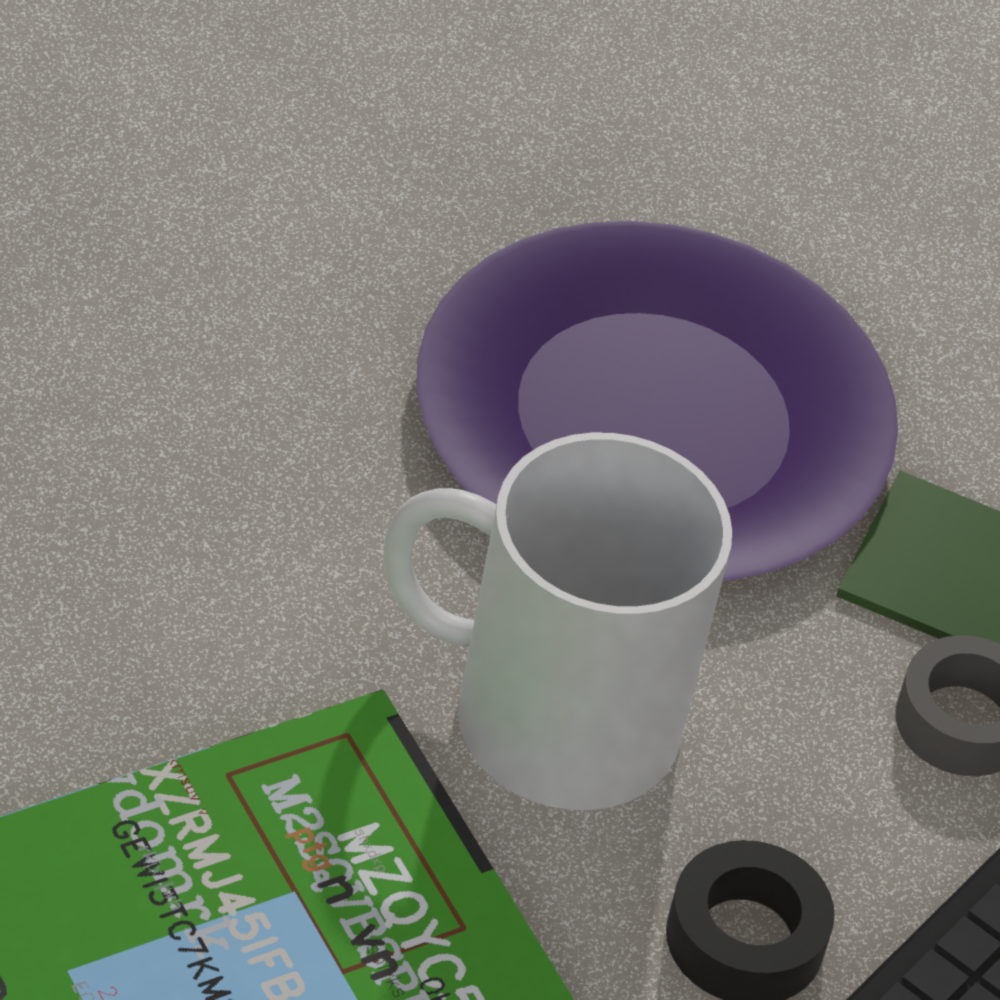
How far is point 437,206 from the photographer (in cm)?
166.7

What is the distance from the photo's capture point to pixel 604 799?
4.861 ft

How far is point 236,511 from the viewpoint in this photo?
5.094 ft

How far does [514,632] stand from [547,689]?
0.076ft

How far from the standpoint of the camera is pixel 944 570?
5.152ft

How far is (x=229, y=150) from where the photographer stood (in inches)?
65.85

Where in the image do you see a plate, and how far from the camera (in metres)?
[666,375], 1.618 metres

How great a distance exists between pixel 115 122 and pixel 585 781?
363 millimetres

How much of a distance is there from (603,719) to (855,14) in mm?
437

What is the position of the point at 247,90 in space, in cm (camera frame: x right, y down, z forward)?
(-9.9, -16.1, 169.6)

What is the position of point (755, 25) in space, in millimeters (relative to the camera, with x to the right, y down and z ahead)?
(104, -193, 1758)

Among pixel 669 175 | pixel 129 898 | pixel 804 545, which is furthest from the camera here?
pixel 669 175

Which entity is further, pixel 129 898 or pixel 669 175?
pixel 669 175

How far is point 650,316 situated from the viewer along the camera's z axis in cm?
163.7

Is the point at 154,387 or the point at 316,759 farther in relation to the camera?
the point at 154,387

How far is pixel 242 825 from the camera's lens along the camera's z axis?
1.446m

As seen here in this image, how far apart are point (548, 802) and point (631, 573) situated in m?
0.085

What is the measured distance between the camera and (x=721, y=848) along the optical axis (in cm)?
145.7
